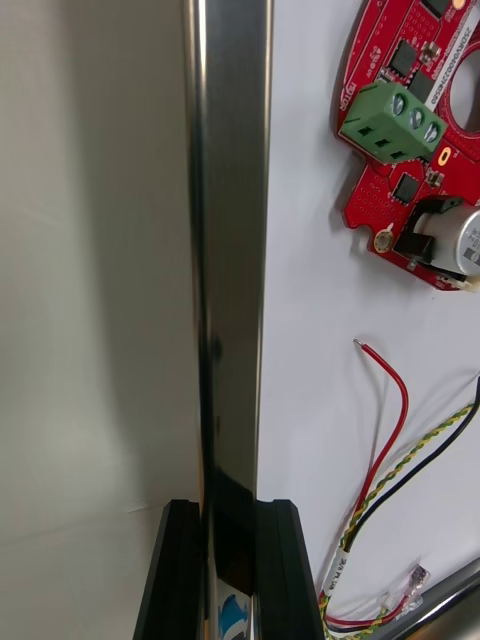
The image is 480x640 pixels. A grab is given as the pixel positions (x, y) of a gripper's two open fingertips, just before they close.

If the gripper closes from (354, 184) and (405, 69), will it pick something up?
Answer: Yes

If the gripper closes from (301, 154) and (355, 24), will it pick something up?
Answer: No

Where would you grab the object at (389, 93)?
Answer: [[321, 149], [436, 102]]

